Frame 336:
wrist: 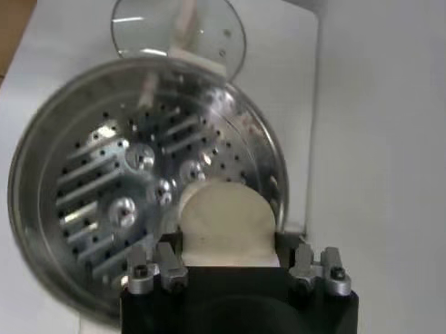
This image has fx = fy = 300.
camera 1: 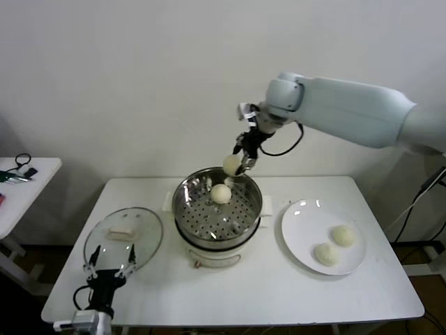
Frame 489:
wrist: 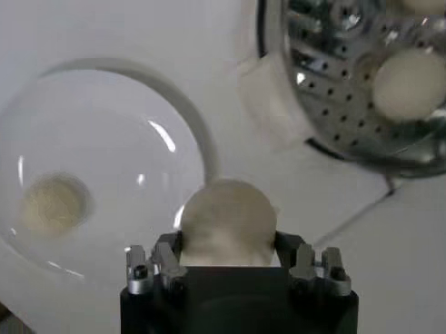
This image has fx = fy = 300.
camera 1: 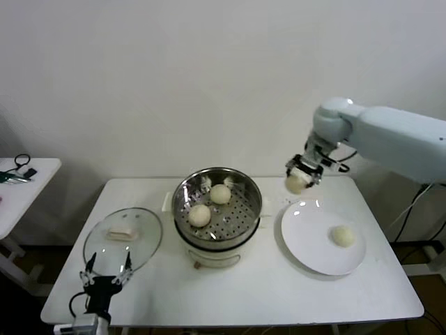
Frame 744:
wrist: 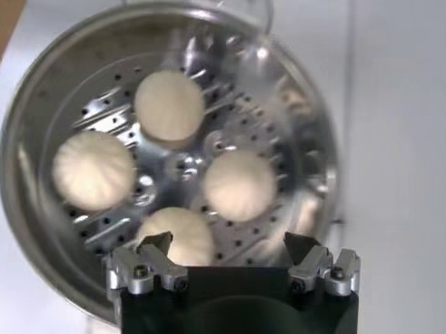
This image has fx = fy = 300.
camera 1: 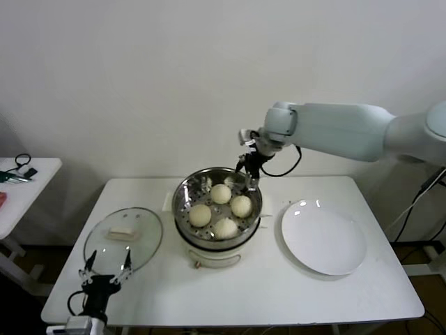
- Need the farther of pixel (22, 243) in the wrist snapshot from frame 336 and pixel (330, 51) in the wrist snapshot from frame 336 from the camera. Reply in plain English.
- Pixel (330, 51) in the wrist snapshot from frame 336.
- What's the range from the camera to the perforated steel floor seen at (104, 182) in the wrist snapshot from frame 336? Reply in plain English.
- The camera is 15 inches from the perforated steel floor seen at (104, 182) in the wrist snapshot from frame 336.
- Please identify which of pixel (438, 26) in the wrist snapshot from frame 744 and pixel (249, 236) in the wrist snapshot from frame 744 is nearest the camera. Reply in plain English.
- Pixel (249, 236) in the wrist snapshot from frame 744 is nearer.
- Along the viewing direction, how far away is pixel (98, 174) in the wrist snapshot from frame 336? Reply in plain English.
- Roughly 15 inches from the viewpoint.
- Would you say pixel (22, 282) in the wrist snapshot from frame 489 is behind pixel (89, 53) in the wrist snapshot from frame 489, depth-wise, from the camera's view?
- Yes.
